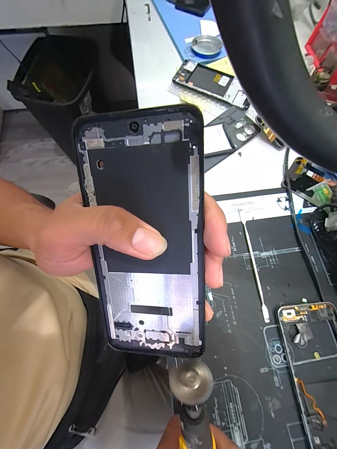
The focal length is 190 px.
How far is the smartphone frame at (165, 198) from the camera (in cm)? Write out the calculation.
Edge pixels: (137, 109), (140, 354)
Physical span ≈ 16.0 cm
Span in pixels = √((140 - 137)² + (354 - 109)²) = 245 px
Depth = focal length · physical span / span in pixels = 190 · 16.0 / 245 = 12.4 cm
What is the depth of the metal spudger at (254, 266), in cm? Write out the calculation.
Edge pixels: (239, 210), (266, 323)
Physical span ≈ 16.5 cm
Span in pixels = √((266 - 239)² + (323 - 210)²) = 116 px
Depth = focal length · physical span / span in pixels = 190 · 16.5 / 116 = 27.0 cm
